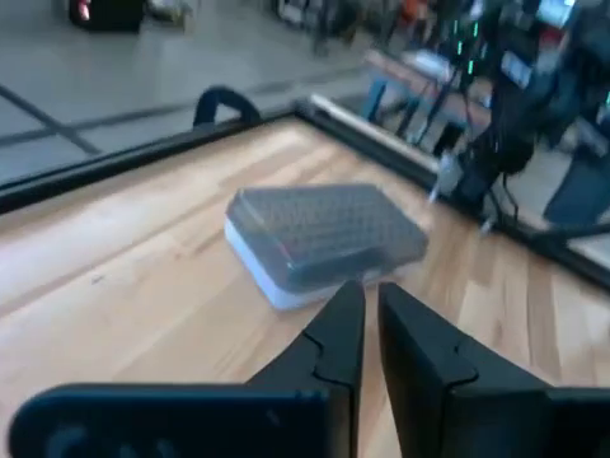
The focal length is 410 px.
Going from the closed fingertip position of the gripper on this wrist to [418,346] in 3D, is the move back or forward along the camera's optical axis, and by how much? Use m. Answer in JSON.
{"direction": "back", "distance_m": 0.037}

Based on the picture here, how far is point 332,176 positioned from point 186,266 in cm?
34.4

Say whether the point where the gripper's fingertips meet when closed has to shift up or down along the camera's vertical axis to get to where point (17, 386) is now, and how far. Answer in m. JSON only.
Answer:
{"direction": "down", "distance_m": 0.081}

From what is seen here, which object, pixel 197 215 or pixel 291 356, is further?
pixel 197 215

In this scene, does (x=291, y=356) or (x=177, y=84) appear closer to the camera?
(x=291, y=356)

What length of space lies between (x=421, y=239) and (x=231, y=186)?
0.252m

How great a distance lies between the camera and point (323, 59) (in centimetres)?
525.8

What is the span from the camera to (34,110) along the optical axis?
93.60 inches

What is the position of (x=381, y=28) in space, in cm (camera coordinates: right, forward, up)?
(101.9, 537.3, 264.0)

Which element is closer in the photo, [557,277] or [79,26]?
[557,277]

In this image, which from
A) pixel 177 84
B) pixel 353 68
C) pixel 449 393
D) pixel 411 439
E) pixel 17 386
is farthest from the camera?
pixel 353 68

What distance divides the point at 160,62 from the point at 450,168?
3.318 metres

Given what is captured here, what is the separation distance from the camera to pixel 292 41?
5333 mm

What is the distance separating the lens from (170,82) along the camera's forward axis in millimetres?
3234

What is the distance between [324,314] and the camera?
0.084m

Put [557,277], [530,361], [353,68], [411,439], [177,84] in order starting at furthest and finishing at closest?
[353,68]
[177,84]
[557,277]
[530,361]
[411,439]

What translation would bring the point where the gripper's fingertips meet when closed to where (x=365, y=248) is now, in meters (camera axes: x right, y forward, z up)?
(0.044, 0.315, 0.000)

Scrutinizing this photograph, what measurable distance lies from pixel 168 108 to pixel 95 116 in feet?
1.651

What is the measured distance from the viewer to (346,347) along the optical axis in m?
0.071

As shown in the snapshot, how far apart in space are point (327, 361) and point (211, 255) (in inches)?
14.78

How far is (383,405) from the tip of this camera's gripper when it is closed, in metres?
0.278

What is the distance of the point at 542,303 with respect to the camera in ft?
1.915

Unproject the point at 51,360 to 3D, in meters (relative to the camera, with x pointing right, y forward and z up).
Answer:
(-0.174, 0.295, -0.091)

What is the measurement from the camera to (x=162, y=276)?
38.5 cm

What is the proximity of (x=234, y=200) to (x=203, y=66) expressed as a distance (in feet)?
12.042

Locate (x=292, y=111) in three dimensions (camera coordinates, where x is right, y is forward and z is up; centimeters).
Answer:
(-2.3, 83.2, 23.5)

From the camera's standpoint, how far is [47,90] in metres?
2.561
